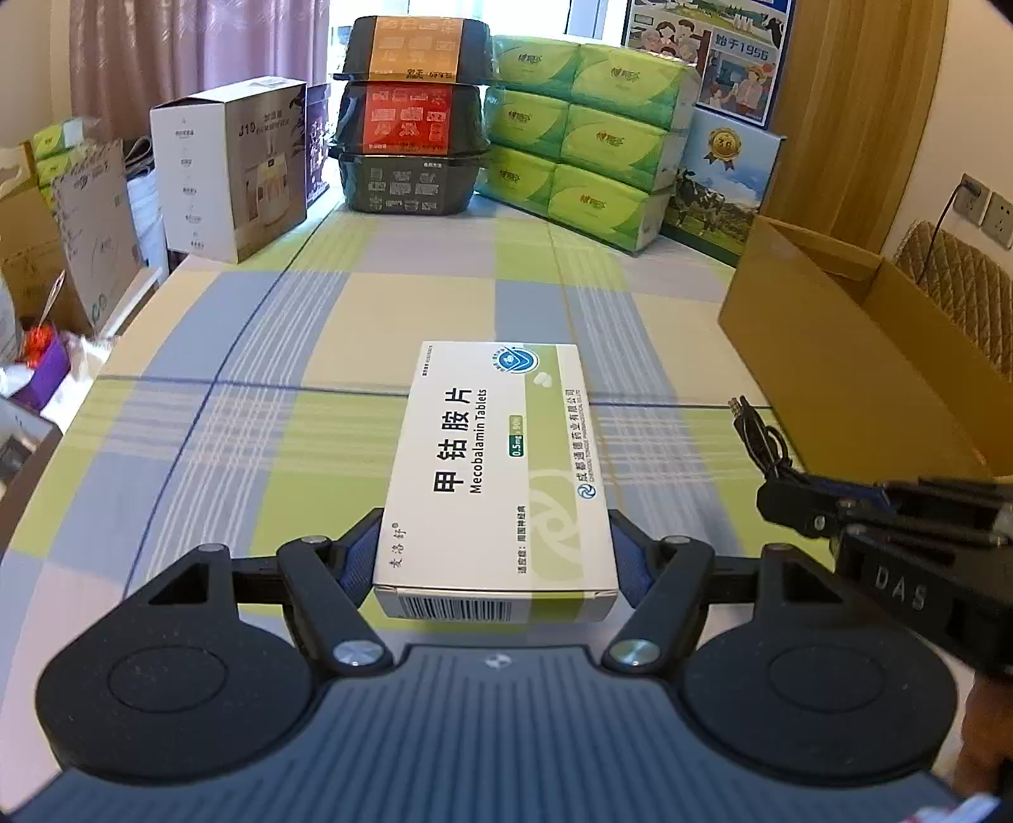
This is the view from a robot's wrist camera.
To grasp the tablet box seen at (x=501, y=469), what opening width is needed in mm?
~68 mm

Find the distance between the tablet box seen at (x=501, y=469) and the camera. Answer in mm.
~153 mm

